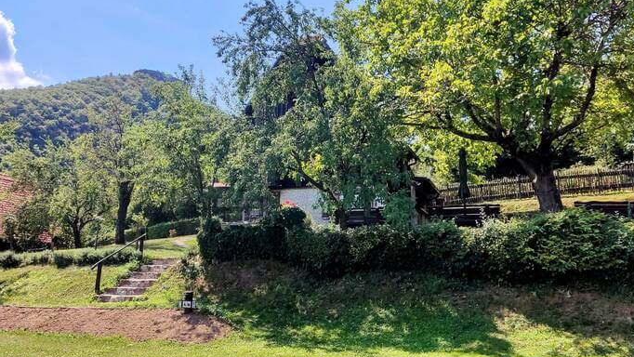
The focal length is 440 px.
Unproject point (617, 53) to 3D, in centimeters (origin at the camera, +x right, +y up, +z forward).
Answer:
(914, 380, 1349)

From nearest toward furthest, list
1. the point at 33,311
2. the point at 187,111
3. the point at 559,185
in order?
1. the point at 33,311
2. the point at 187,111
3. the point at 559,185

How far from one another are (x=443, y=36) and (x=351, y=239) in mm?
7033

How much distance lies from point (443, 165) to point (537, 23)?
28.0ft

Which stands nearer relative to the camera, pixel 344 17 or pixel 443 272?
pixel 443 272

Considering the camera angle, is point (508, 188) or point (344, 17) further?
point (508, 188)

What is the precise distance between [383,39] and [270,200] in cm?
744

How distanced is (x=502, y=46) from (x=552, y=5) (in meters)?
2.11

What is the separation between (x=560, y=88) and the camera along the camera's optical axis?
1180 centimetres

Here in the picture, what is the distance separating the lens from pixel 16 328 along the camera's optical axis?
12605 mm

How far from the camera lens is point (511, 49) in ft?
40.9

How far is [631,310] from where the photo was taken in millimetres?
8746

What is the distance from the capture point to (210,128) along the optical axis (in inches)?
604

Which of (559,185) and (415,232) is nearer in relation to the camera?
(415,232)

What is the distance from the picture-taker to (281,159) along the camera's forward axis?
1227cm

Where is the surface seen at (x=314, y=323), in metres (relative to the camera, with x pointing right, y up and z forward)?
(-0.06, -3.59, 10.93)

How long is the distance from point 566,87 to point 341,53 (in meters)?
6.27

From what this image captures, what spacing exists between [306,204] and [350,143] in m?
12.8

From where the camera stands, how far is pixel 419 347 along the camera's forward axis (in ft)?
28.7

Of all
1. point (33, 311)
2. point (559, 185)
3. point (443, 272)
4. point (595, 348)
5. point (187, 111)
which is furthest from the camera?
point (559, 185)

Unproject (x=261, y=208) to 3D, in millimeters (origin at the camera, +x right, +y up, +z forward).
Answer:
(-1723, -943, 13754)

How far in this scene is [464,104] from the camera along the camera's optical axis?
14668mm

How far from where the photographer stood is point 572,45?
12.5 m
